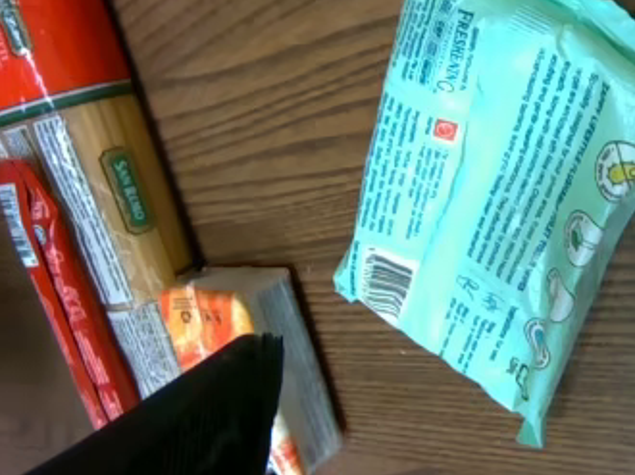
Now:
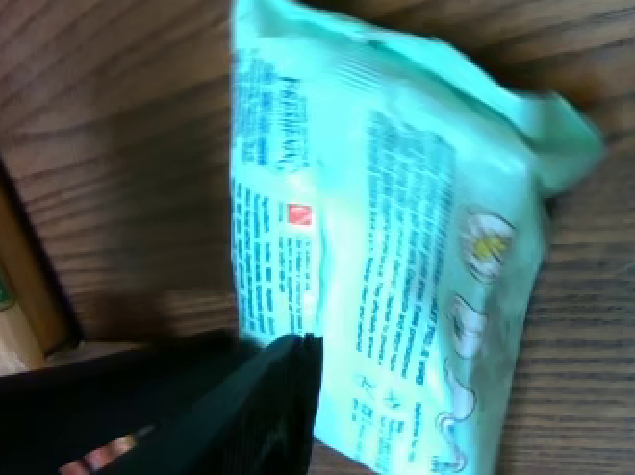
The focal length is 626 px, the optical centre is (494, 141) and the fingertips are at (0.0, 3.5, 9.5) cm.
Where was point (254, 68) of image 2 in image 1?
out of view
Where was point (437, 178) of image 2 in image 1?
[584, 111]
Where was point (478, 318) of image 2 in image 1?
[597, 232]
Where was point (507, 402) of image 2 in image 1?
[585, 320]
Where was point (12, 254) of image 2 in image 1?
[153, 185]
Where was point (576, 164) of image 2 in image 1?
out of view
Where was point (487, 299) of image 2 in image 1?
[609, 216]
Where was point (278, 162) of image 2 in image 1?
[438, 82]
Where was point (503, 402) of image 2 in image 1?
[583, 319]
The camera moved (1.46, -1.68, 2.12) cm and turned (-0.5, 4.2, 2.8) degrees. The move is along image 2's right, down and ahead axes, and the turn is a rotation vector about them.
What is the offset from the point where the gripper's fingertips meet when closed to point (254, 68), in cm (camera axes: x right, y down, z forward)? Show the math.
In image 1: out of view, so can't triangulate
Depth by eye ≈ 11.8 cm
Right of the camera = (x − centre x) × depth / focal length = (254 − 494) × 11.8 / 626 = -4.5 cm
Down from the camera = (y − centre y) × depth / focal length = (68 − 141) × 11.8 / 626 = -1.4 cm
Offset = (right, down, depth) − fingertips = (-4.5, -1.4, 11.8) − (0.0, 3.5, 9.5) = (-4.5, -4.9, 2.3) cm
If I closed now, would that point be between the fingertips? no
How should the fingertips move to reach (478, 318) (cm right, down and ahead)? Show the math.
In image 1: (597, 232)
Lens distortion: small
With the camera's turn undone = (597, 232) rotated by (0.5, -4.2, -2.8) degrees = (554, 222)
Disparity in y = 222 − 318 = -96 px
Pixels from centre = 222 − 141 = 81 px
Depth = (focal length × move down − pixels from centre × move ahead) / disparity = (626 × (-1.68) − 81 × 2.12) / (-96) = (-1051.68 − 171.72) / (-96) = -1223.4 / (-96) = 12.7 cm
Right of the camera = (x − centre x) × depth / focal length = (478 − 494) × 12.7 / 626 = -0.3 cm
Down from the camera = (y − centre y) × depth / focal length = (318 − 141) × 12.7 / 626 = 3.6 cm
Offset = (right, down, depth) − fingertips = (-0.3, 3.6, 12.7) − (0.0, 3.5, 9.5) = (-0.3, 0.1, 3.2) cm
If I closed now, would that point be between the fingertips? no
